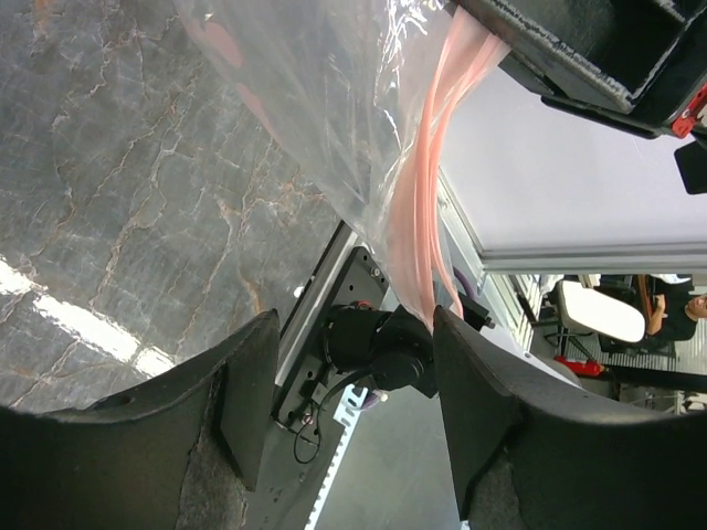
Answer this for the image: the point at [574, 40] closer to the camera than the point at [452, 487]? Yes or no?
yes
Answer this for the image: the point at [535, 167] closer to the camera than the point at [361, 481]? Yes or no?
no
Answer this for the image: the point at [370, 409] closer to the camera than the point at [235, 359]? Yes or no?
no
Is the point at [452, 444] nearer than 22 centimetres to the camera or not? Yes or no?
yes
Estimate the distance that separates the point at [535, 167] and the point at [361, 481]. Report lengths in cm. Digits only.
44.4
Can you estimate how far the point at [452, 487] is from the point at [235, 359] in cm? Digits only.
63.8
